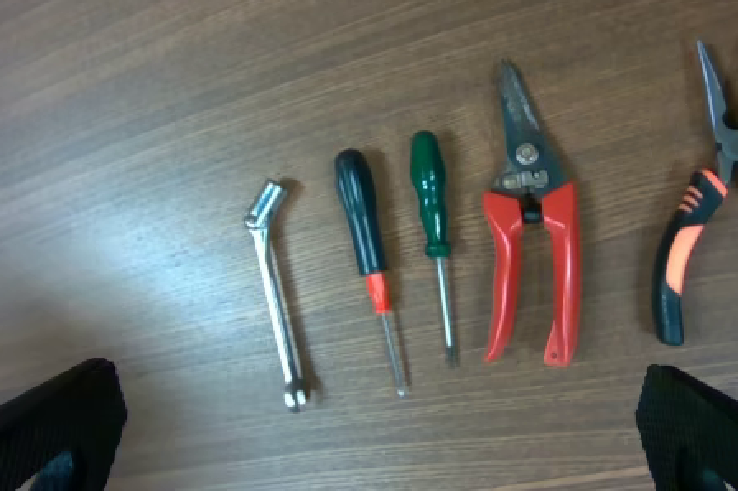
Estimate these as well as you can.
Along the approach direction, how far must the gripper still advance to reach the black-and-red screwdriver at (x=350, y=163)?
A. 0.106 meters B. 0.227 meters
B. 0.227 meters
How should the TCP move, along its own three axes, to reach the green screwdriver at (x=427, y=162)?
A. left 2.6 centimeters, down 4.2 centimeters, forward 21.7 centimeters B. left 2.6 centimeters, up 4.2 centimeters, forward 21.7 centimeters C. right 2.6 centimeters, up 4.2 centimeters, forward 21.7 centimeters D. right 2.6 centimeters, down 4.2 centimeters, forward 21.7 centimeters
D. right 2.6 centimeters, down 4.2 centimeters, forward 21.7 centimeters
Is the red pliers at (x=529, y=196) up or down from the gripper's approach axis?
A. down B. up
A. down
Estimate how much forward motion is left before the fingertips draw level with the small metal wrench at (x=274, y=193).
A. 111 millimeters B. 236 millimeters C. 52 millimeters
B. 236 millimeters
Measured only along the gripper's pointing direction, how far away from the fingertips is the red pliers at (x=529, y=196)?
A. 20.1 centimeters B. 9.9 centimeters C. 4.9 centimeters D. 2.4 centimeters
A. 20.1 centimeters
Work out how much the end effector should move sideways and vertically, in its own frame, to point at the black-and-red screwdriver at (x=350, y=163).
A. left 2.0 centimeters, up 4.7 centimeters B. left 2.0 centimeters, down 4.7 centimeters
B. left 2.0 centimeters, down 4.7 centimeters
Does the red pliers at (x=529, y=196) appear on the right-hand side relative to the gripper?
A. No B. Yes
B. Yes
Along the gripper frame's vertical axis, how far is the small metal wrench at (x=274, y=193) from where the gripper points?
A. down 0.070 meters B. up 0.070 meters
A. down 0.070 meters
